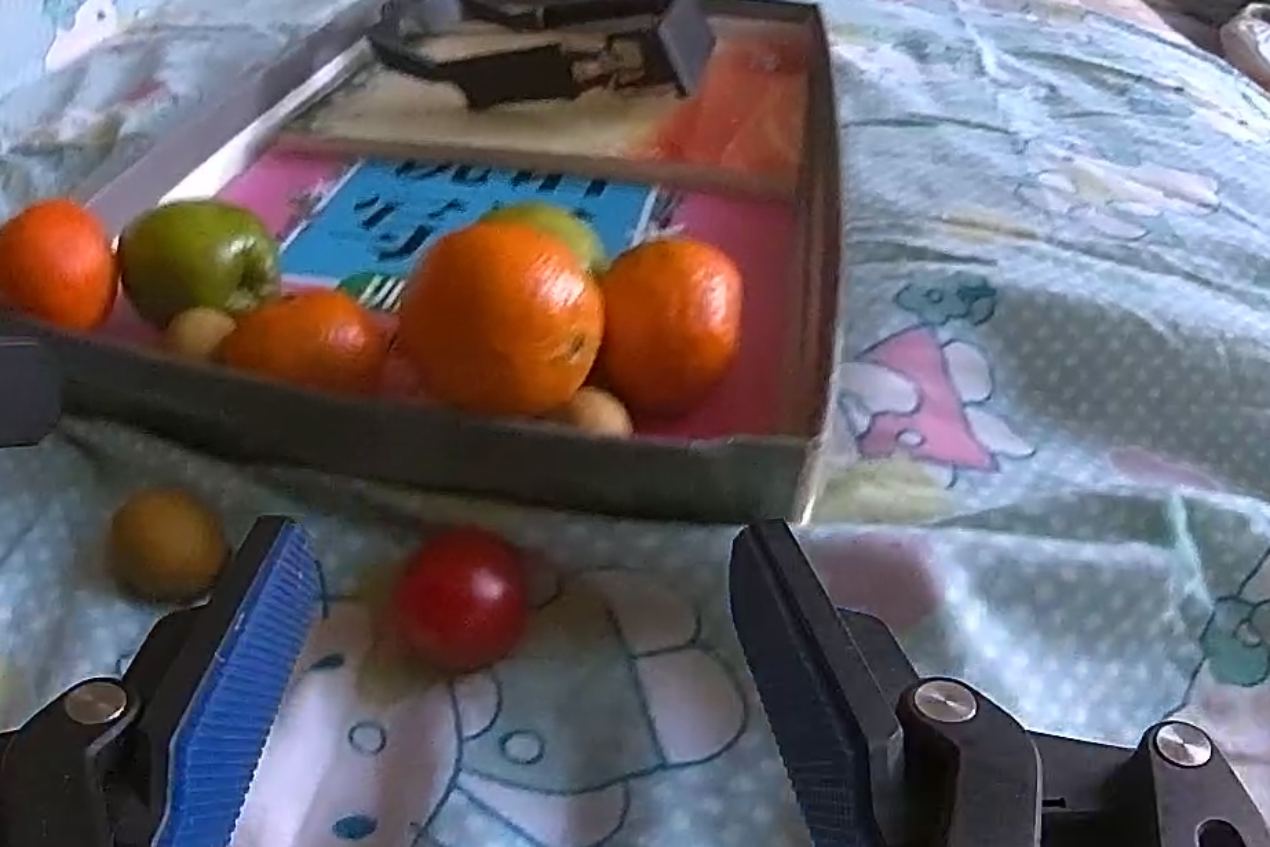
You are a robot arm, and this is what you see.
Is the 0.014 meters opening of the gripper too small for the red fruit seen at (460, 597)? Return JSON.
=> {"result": true}
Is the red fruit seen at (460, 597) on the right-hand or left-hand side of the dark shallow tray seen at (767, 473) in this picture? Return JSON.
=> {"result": "left"}
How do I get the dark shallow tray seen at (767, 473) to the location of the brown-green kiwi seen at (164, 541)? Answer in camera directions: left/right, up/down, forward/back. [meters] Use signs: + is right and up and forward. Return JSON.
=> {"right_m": -0.123, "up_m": -0.019, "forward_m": 0.014}
